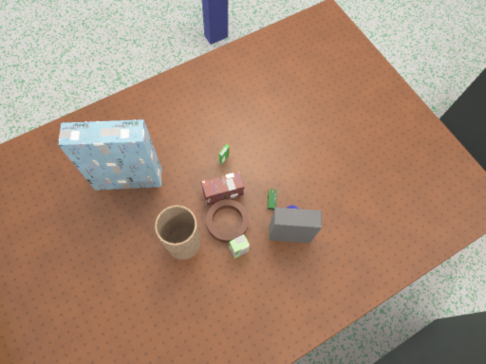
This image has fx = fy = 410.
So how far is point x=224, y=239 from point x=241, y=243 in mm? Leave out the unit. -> 64
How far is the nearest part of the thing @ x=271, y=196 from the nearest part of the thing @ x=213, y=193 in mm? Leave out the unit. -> 64
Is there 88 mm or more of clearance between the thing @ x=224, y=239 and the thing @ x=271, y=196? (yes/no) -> no
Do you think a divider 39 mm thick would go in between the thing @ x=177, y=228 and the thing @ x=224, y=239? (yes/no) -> no
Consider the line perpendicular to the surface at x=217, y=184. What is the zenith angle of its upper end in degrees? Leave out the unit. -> 0
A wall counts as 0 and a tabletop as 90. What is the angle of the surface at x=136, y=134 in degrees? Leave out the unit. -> 90
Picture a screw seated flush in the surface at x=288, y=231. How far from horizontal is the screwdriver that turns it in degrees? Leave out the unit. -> 0
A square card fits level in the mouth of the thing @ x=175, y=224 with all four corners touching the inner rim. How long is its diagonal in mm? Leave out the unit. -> 82
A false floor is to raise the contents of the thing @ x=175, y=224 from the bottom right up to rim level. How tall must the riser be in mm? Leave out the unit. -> 156
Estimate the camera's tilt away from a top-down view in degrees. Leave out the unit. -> 23
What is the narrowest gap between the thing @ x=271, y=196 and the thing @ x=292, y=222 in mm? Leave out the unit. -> 41
